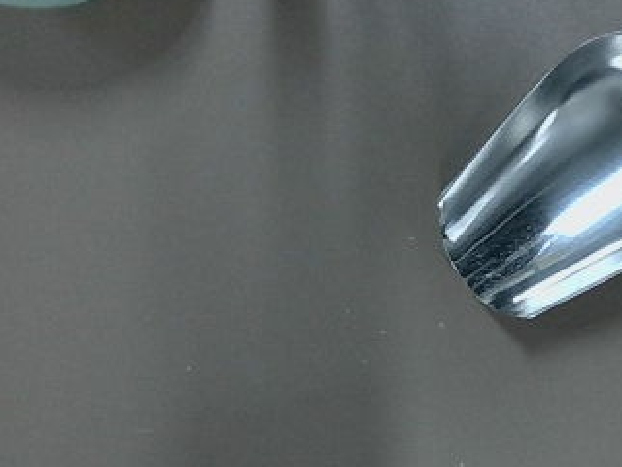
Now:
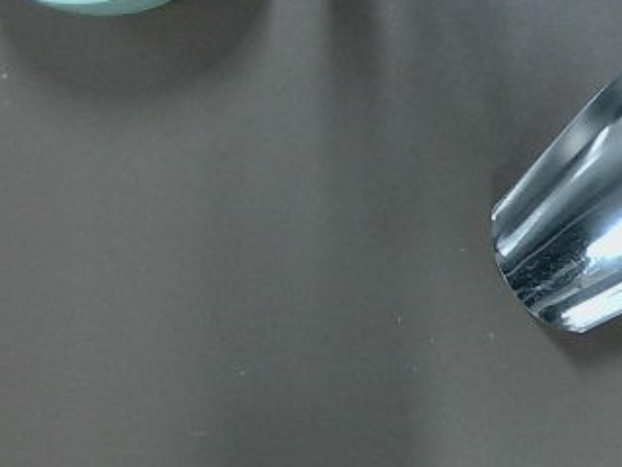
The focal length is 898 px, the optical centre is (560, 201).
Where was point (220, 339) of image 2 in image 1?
[166, 334]
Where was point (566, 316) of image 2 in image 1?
[516, 301]
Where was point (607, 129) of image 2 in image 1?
[553, 113]
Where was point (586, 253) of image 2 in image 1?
[535, 239]
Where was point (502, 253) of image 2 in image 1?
[450, 240]
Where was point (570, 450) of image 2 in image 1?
[523, 437]
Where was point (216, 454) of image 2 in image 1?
[164, 450]
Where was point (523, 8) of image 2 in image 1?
out of view
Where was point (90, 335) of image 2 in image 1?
[32, 333]
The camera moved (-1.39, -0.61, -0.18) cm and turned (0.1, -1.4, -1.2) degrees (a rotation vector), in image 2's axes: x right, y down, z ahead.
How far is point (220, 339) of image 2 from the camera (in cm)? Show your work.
Match in image 1: (166, 334)
Lens distortion: small
Corrected for the turn = (166, 334) rotated by (-0.1, 1.4, 1.2) degrees = (189, 326)
Parallax in x = 189 − 220 = -31 px
Pixels from centre = 189 − 560 = -371 px
Depth = (focal length × move right − pixels from centre × move ahead) / parallax = (898 × (-1.39) − (-371) × (-0.18)) / (-31) = (-1248.22 − 66.78) / (-31) = -1315 / (-31) = 42.4 cm
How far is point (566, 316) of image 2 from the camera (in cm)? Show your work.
Match in image 1: (516, 301)
Lens distortion: small
Corrected for the turn = (516, 301) rotated by (-0.1, 1.4, 1.2) degrees = (536, 302)
Parallax in x = 536 − 566 = -30 px
Pixels from centre = 536 − 560 = -24 px
Depth = (focal length × move right − pixels from centre × move ahead) / parallax = (898 × (-1.39) − (-24) × (-0.18)) / (-30) = (-1248.22 − 4.32) / (-30) = -1252.54 / (-30) = 41.8 cm
